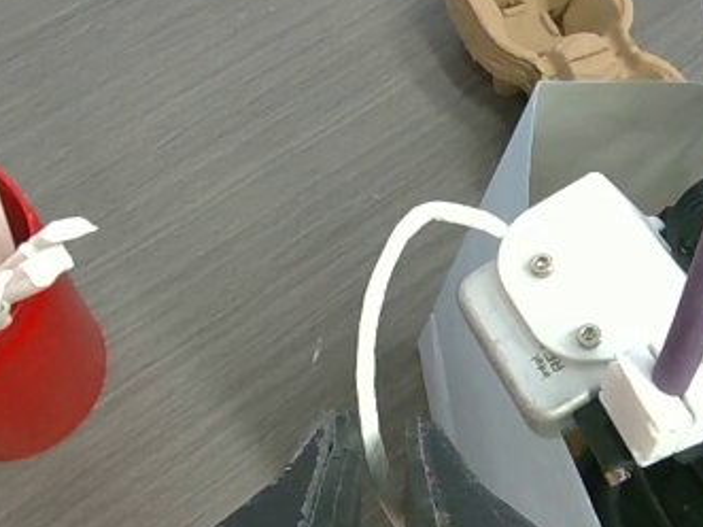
- How far back is the point at [264, 134] relative to the point at [264, 479], as seen by the camera? Give it in cm. Roughly is fine. Number only.
= 9
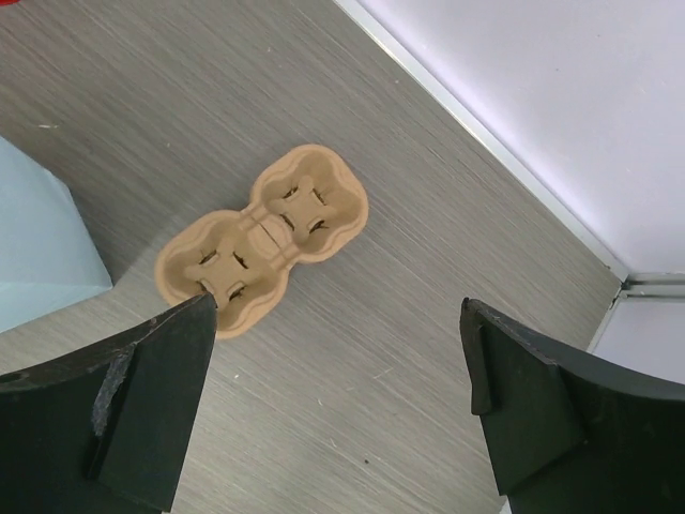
- How far back is the point at [425, 410] relative to the point at [116, 102], as seen by the camera? Give it in cm. Roughly is fine. Number only.
= 8
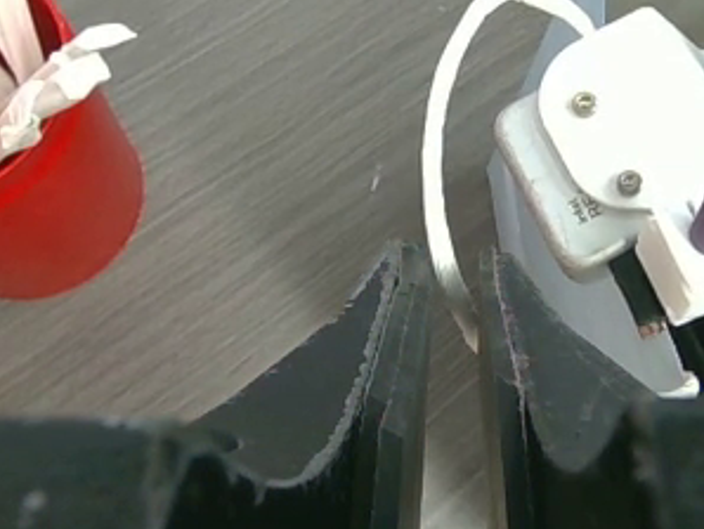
- How far back is the point at [34, 102] relative to the point at [572, 183], as seen by the camera? Give it in cm. Roughly is fine. Number only.
= 9
